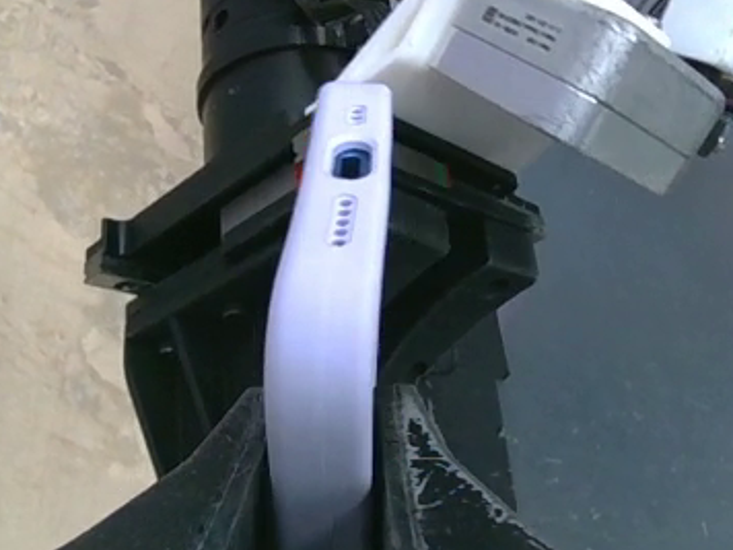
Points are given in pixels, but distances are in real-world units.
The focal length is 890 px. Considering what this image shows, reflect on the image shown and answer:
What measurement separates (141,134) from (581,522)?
361mm

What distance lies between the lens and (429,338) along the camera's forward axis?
220 millimetres

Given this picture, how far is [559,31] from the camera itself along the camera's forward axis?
0.156 metres

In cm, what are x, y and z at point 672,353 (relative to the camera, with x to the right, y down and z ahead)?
(23.1, 5.9, 66.6)

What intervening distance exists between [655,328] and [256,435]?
0.607 m

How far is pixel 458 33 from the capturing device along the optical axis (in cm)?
16.5

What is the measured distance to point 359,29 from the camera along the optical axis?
0.234 meters

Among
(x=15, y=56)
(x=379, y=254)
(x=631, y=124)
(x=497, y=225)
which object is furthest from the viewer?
(x=15, y=56)

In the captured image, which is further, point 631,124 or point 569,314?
point 569,314

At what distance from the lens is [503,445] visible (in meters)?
0.528

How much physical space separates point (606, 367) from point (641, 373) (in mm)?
33

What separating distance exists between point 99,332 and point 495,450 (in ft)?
0.762

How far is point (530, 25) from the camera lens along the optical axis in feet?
0.518

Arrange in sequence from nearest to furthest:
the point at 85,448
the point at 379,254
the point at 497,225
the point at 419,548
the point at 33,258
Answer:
the point at 419,548 → the point at 379,254 → the point at 497,225 → the point at 85,448 → the point at 33,258

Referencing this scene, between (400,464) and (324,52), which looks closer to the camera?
(400,464)

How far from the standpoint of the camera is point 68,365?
1.461 feet

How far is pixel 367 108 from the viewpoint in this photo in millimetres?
127

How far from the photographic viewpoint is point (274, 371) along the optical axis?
0.312 ft

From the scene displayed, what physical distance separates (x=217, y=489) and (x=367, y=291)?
2.7 centimetres

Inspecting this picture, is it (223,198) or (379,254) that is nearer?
(379,254)

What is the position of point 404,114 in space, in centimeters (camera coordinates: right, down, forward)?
(0.8, -3.4, 18.7)

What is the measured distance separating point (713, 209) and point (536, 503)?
0.433 m

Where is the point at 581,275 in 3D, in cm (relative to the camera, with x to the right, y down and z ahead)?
(16.4, 0.0, 67.3)
